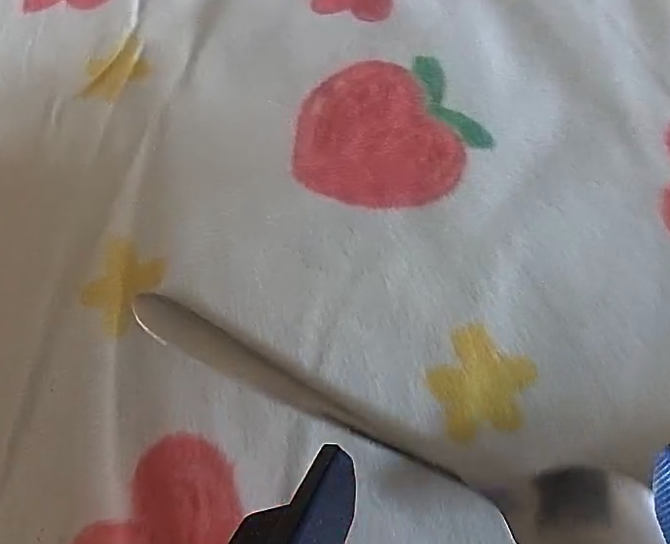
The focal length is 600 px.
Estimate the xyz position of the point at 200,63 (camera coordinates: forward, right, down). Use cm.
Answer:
(17.3, -4.4, -6.2)

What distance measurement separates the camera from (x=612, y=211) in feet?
0.484

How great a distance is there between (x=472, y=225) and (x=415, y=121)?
1.36 inches

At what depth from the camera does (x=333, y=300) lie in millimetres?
144

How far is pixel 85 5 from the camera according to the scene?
188mm

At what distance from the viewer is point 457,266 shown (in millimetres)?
145

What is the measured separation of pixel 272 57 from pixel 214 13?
0.101 ft

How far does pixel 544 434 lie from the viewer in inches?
5.08

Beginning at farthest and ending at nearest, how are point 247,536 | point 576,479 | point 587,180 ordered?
point 587,180 → point 576,479 → point 247,536

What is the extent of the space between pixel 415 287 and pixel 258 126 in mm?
64

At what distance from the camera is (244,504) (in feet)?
0.424

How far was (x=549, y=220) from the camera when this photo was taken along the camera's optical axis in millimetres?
148

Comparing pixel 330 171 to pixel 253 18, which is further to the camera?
pixel 253 18

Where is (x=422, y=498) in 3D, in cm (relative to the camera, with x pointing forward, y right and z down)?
(12.7, 1.8, 5.1)

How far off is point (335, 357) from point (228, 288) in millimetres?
32

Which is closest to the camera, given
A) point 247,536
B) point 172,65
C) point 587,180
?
point 247,536

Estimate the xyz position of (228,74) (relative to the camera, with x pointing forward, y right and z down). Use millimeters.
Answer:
(171, -34, -58)

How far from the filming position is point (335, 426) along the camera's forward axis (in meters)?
0.134

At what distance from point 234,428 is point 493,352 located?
0.064 metres

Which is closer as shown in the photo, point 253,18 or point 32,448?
point 32,448

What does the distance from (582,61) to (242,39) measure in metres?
0.105

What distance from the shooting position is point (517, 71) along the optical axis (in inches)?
6.50

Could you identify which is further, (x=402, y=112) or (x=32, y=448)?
(x=402, y=112)
